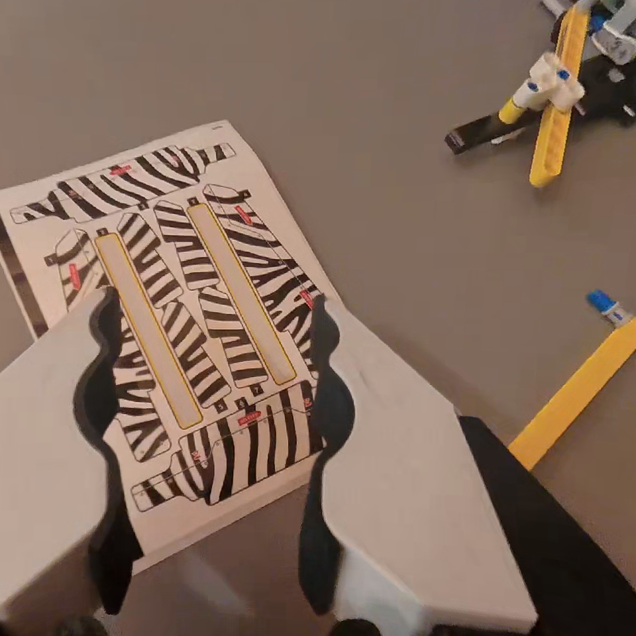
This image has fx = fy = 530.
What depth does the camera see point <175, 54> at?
23.4 centimetres.
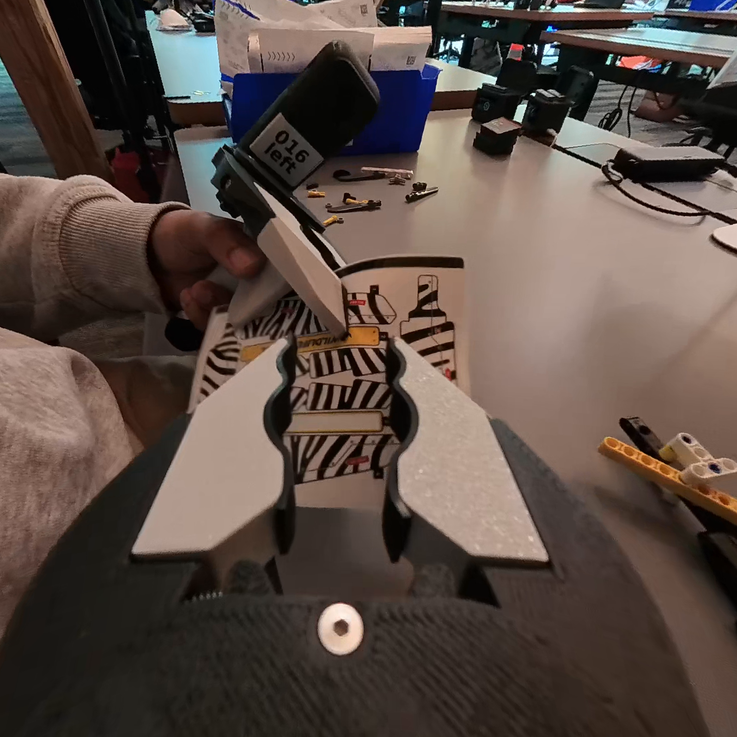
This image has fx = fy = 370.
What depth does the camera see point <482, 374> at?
26.6 centimetres.
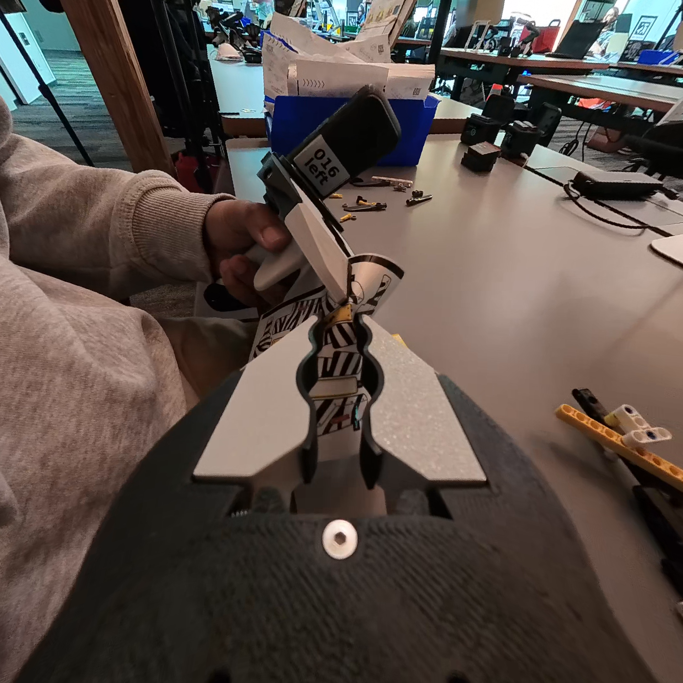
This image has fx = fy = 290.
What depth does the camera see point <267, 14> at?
291.2 centimetres.
